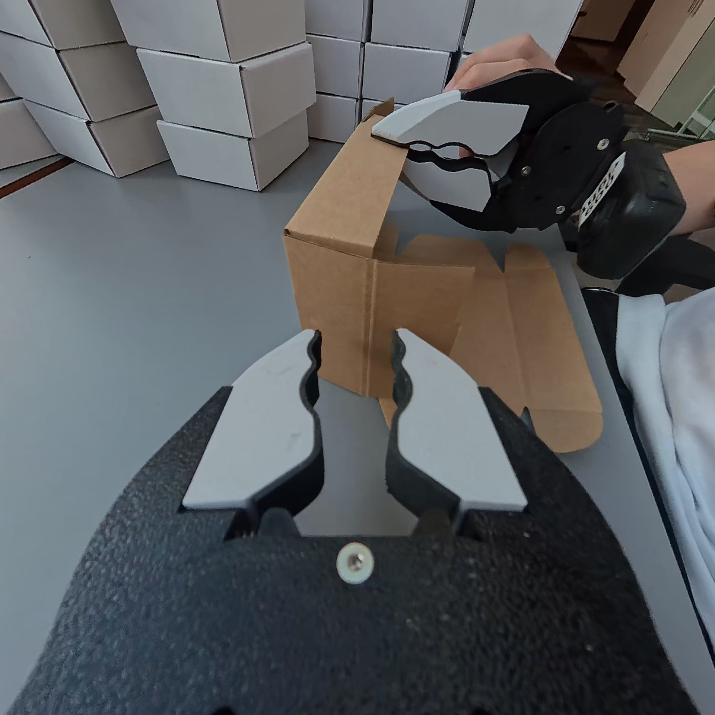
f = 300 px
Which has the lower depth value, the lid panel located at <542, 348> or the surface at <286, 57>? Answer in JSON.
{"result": "lid panel located at <542, 348>"}

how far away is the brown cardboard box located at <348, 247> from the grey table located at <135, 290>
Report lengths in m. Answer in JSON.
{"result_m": 0.211}

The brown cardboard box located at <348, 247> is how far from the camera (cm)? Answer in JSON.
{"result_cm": 12.6}

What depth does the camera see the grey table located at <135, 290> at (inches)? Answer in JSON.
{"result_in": 9.5}

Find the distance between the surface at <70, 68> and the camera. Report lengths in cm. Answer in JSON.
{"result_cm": 27.1}

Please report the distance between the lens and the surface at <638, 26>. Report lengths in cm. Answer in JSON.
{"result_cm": 400.3}

